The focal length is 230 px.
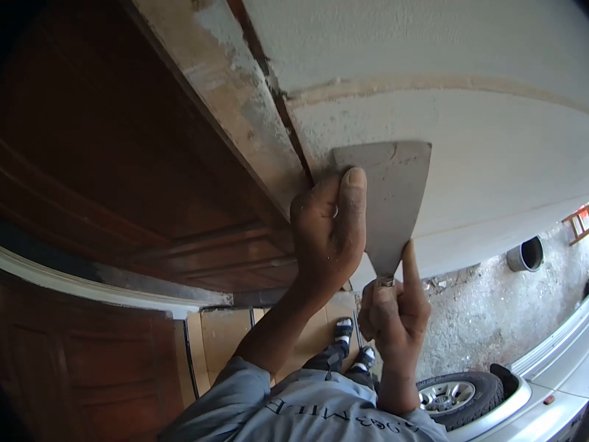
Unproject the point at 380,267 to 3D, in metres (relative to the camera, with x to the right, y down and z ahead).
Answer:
(0.076, 0.042, 0.189)

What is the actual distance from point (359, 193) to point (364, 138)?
37 millimetres

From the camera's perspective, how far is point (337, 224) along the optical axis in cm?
15.7

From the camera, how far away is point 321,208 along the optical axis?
0.158 metres

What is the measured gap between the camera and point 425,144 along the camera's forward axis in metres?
0.136

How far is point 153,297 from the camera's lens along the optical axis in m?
0.896

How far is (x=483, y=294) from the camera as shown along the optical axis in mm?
1251

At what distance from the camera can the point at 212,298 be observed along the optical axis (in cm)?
131.7

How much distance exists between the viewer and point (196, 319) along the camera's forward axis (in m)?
1.291

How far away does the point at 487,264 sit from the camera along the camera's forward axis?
1.348 metres

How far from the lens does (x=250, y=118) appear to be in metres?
0.120

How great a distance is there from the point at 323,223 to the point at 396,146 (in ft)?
0.251

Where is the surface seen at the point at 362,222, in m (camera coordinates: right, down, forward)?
(0.047, 0.001, 0.150)

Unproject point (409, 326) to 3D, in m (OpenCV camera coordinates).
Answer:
(0.106, 0.098, 0.175)

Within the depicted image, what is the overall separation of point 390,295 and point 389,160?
0.116 metres
